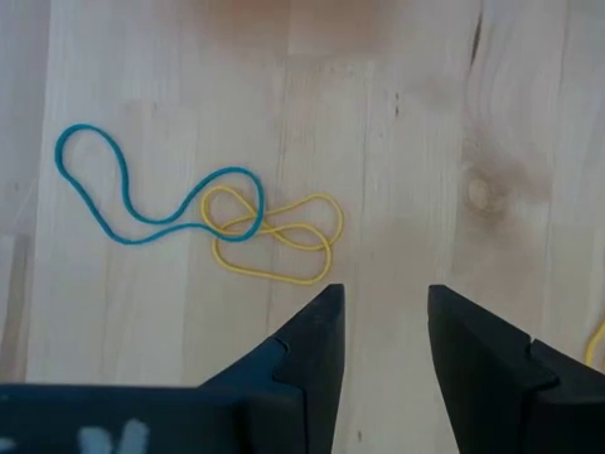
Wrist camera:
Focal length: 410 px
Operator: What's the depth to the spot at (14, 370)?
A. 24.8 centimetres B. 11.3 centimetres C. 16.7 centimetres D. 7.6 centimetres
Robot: A
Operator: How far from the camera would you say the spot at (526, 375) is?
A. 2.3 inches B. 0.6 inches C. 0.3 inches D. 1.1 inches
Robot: A
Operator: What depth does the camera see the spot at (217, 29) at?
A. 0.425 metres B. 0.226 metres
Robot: B
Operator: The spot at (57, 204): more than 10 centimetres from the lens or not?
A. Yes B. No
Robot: A
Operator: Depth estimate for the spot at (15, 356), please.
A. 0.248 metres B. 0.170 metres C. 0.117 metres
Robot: A
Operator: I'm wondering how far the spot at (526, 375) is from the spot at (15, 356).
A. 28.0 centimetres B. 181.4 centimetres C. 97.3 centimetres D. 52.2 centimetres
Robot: A
